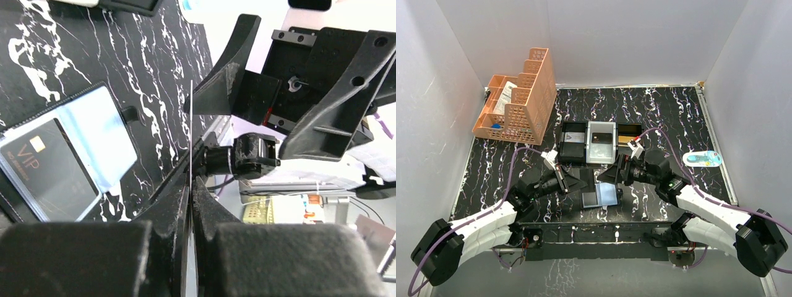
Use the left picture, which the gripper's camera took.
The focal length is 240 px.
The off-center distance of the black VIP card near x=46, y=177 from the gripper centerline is 11.6 cm left.
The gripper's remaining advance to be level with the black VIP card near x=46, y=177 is 2.5 cm.
